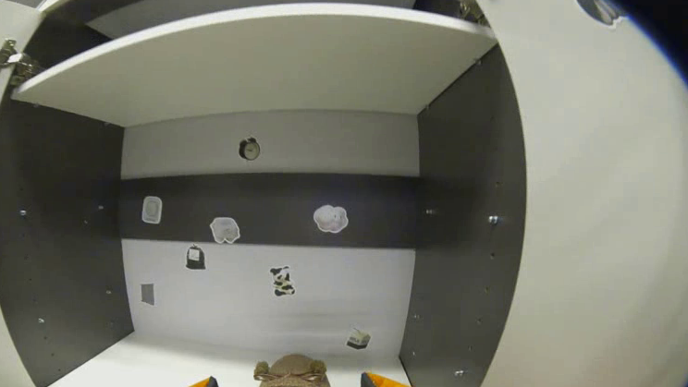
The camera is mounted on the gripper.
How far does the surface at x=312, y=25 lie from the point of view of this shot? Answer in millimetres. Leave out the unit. 215
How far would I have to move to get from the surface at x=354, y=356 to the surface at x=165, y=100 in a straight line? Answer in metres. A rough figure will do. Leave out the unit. 0.54
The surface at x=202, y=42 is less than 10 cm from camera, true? No.
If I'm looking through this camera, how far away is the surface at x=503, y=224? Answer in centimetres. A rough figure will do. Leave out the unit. 21
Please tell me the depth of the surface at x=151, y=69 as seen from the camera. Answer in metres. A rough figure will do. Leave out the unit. 0.24
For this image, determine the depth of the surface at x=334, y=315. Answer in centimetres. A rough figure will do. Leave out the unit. 43
